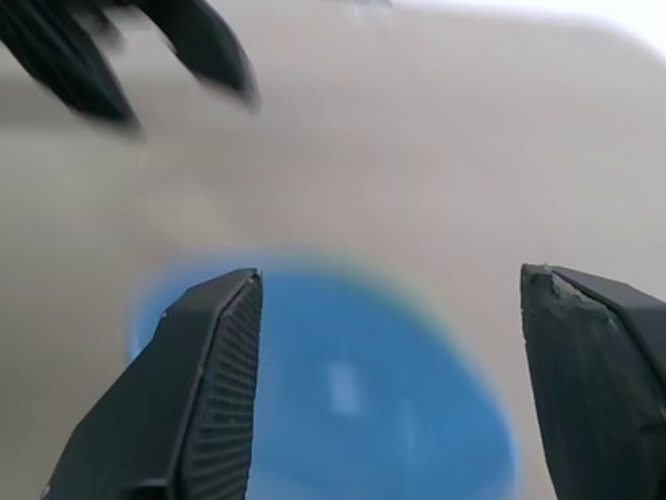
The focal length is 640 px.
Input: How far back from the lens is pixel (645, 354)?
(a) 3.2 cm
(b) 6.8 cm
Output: (b)
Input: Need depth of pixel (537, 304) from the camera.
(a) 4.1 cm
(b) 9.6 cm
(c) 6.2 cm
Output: (b)
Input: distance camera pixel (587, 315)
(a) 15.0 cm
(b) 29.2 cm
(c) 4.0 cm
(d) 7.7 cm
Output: (d)
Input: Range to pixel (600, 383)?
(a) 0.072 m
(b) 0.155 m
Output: (a)
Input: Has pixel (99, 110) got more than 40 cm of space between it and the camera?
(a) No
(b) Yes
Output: (a)
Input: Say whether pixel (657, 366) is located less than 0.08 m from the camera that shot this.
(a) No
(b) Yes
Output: (b)
